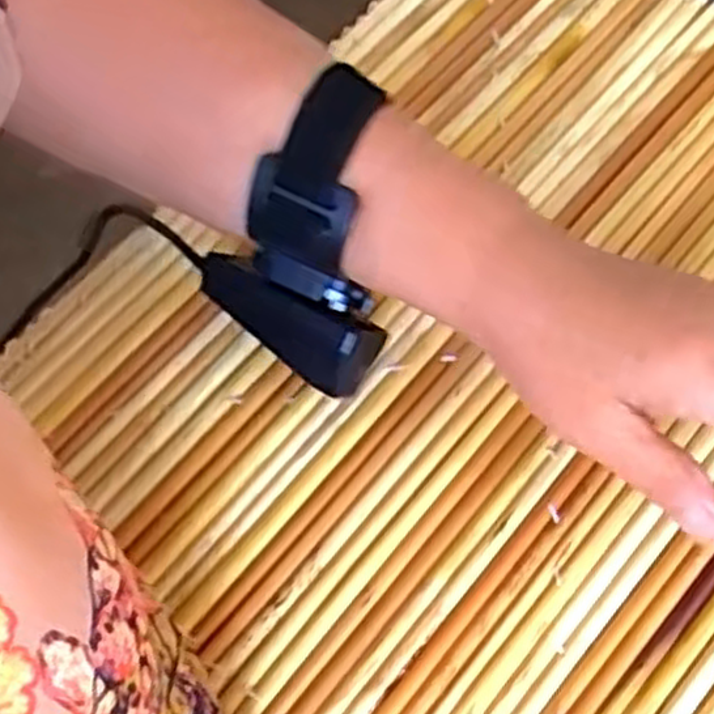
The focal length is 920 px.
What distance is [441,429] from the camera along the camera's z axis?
0.38 m

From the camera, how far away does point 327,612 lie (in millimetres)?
348

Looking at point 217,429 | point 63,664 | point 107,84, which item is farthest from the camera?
point 217,429

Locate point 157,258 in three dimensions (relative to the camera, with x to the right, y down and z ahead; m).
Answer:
(-0.084, -0.039, 0.433)

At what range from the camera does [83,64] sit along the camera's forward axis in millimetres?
325

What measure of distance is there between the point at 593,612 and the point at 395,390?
0.409 feet

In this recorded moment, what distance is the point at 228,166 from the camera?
332 mm

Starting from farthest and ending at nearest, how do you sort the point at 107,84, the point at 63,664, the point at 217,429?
1. the point at 217,429
2. the point at 107,84
3. the point at 63,664

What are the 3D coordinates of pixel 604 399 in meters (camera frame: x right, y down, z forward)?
(0.080, 0.014, 0.290)

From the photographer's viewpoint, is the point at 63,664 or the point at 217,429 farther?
the point at 217,429

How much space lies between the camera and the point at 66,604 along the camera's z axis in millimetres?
198

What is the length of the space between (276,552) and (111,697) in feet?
0.56

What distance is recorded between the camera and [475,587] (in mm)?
342

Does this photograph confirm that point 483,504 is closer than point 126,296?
Yes

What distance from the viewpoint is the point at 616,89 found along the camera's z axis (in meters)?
0.46

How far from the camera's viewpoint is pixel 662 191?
429 mm

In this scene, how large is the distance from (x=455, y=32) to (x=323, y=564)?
0.28 m

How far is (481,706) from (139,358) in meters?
0.21

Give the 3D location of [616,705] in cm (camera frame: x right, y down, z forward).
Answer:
(9.4, 12.7, 30.9)

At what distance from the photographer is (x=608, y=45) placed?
0.47 m

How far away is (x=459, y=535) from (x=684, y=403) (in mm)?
110

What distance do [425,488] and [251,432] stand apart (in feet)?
0.25
